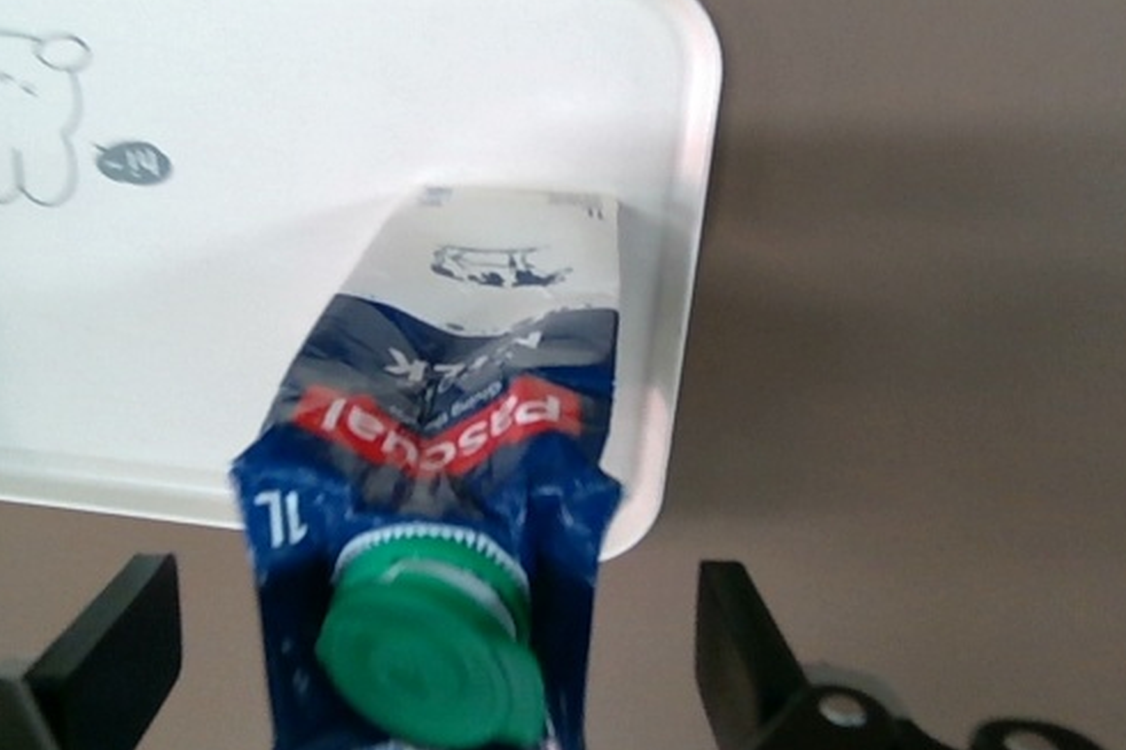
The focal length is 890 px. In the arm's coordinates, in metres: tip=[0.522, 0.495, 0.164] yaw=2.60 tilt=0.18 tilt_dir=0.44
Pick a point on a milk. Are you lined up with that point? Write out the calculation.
Milk: at (446, 496)
Spot straight below the gripper: (447, 583)
Offset right in the image ≈ 0.002 m
Offset up in the image ≈ 0.026 m
Image right, in the arm's axes = (cos(yaw), sin(yaw)) = (cos(2.60), sin(2.60)) = (-0.857, 0.516)
Image up, in the arm's axes = (-sin(yaw), cos(yaw)) = (-0.516, -0.857)
Move = offset right × image right + offset up × image up = 0.002 × (-0.857, 0.516) + 0.026 × (-0.516, -0.857) = (-0.015, -0.021) m
Goal = tip + move = (0.522, 0.495) + (-0.015, -0.021) = (0.507, 0.474) m
Length of the move = √((-0.015)² + (-0.021)²) = 0.026 m
Lined up (within 0.02 m)? 0.026 ≥ 0.02, so no
